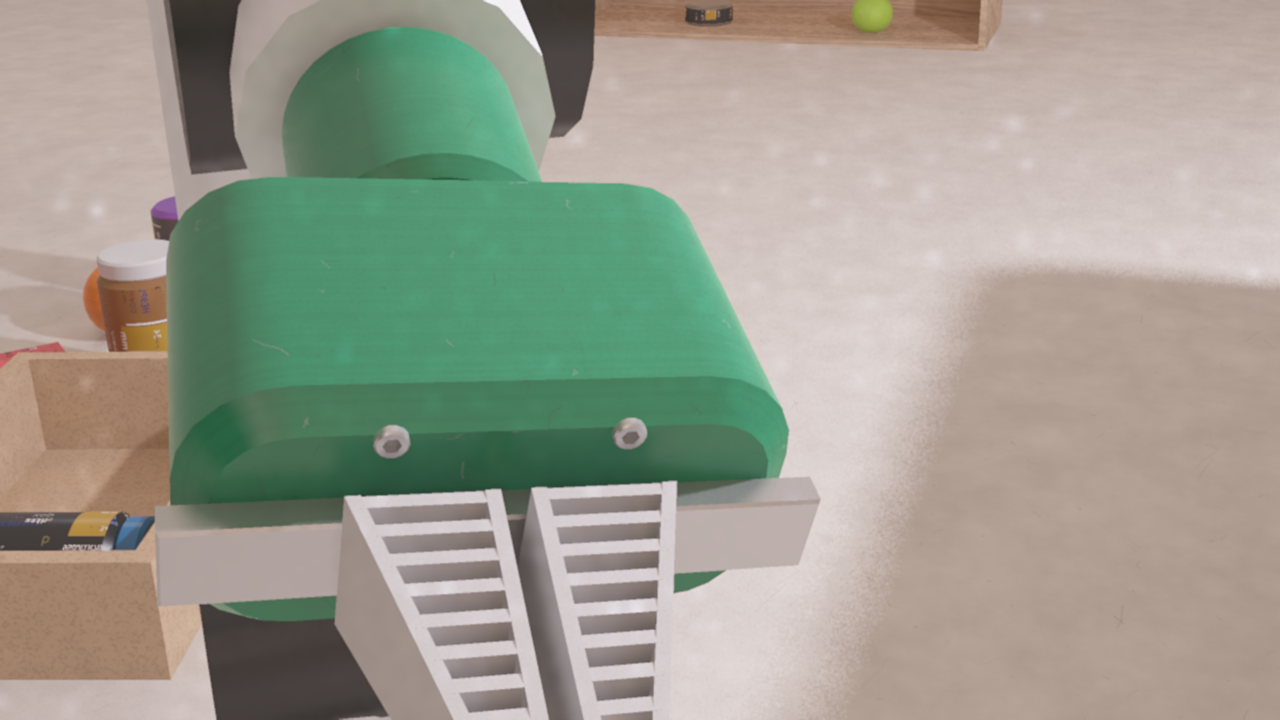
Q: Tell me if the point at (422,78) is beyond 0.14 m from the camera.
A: Yes.
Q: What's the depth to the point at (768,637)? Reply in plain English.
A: The point at (768,637) is at a depth of 0.853 m.
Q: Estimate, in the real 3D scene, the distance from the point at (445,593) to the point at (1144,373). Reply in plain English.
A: The distance from the point at (445,593) to the point at (1144,373) is 1.086 m.
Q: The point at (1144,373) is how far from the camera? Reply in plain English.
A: Seen from the camera, the point at (1144,373) lies at a depth of 1.190 m.
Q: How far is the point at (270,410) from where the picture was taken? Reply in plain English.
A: Looking through the camera, the point at (270,410) is about 0.199 m away.
